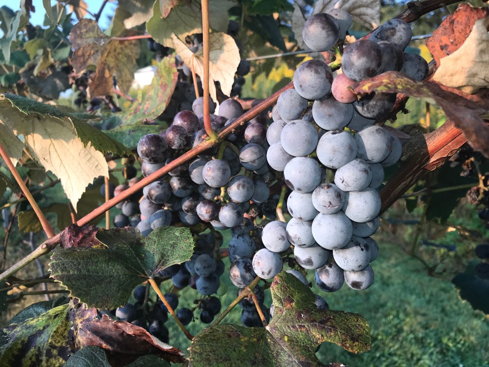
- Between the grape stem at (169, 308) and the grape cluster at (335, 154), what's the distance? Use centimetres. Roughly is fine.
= 11
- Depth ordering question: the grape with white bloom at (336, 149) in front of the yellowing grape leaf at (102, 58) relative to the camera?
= Yes.
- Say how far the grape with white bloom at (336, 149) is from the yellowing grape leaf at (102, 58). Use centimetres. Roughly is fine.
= 27
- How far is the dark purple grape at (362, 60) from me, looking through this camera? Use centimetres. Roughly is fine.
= 21
